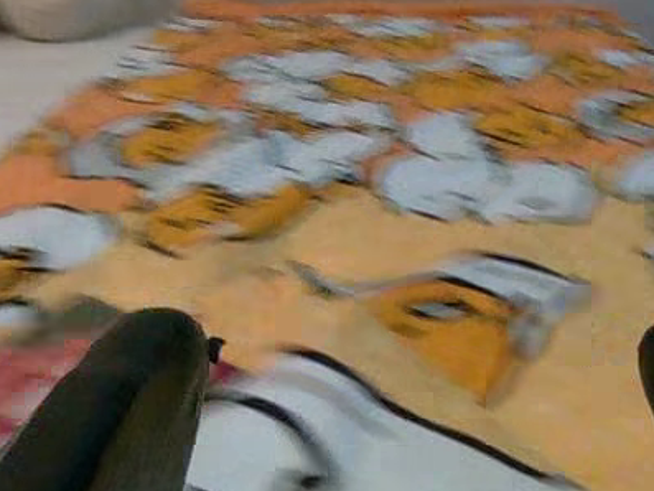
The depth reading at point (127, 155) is 629 mm.
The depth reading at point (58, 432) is 67 mm.
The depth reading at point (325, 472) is 220 mm.
